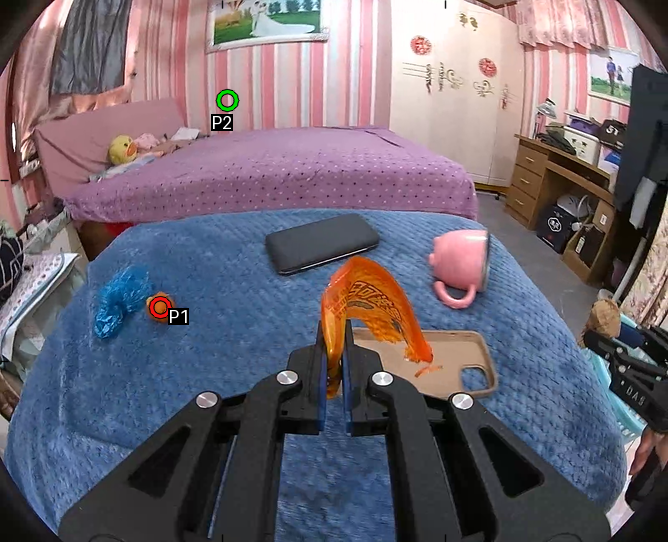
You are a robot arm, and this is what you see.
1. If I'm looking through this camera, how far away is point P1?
Approximately 239 mm.
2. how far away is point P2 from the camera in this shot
Approximately 2265 mm.
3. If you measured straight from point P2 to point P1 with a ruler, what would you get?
roughly 2933 mm
